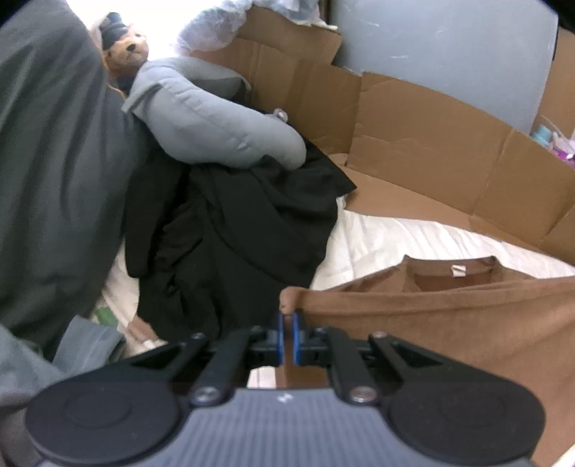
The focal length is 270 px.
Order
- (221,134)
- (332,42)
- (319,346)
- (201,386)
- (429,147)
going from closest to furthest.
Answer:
(201,386) < (319,346) < (221,134) < (332,42) < (429,147)

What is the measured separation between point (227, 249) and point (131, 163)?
0.528 ft

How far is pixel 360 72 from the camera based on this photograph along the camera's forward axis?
414 mm

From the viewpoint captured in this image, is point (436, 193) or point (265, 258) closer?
point (265, 258)

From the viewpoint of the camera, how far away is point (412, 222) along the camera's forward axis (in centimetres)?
43.1

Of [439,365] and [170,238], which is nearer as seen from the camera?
[439,365]

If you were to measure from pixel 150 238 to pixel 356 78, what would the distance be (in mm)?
441

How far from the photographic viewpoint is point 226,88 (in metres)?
0.40

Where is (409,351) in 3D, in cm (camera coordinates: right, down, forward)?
(4.3, 3.5, 8.2)

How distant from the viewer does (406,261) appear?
35.1 cm

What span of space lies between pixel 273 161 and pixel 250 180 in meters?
0.04

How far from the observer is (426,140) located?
1.460 ft

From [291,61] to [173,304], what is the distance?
456 millimetres

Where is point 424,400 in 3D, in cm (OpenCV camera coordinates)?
(3.4, 3.7, 5.3)

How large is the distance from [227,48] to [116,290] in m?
0.46

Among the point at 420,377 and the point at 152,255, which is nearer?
the point at 420,377

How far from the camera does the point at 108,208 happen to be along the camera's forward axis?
0.833 feet

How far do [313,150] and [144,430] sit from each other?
1.670 feet

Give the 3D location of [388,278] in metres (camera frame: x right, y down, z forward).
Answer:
(0.134, 0.033, 0.334)

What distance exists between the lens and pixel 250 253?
11.42 inches

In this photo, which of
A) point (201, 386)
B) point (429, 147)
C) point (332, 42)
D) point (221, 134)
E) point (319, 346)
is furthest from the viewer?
point (429, 147)

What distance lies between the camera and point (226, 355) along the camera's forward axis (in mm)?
83

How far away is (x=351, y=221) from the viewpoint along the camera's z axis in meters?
0.41
